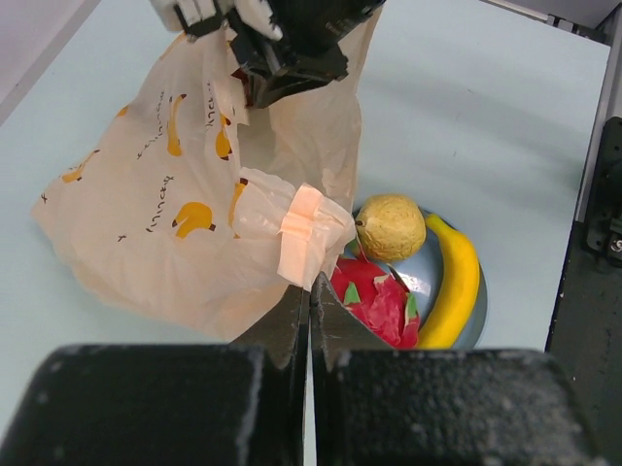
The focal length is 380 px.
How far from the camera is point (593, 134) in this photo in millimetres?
506

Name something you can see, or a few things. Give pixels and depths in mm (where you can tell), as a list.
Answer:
- blue plate (476,325): 407 mm
- bag (195,215)

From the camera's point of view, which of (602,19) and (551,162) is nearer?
(551,162)

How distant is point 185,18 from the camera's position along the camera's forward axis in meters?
0.193

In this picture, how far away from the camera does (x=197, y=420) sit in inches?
1.22

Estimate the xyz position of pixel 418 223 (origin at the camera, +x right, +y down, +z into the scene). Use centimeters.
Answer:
(10.4, -1.2, 38.1)

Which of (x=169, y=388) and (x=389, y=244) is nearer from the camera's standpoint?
(x=169, y=388)

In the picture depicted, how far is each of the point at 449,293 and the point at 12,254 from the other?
0.483 metres

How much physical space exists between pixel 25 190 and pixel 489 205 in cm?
55.7

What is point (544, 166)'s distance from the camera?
0.488 metres

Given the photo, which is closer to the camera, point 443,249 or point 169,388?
point 169,388

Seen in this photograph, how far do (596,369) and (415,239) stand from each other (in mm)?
255

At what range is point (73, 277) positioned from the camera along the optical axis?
1.363ft

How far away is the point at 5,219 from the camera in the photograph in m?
0.431

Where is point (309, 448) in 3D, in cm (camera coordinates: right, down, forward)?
(-0.1, 5.3, 9.5)

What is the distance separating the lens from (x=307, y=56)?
24.8 cm

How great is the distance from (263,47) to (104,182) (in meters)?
0.223

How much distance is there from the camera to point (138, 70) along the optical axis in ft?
1.636
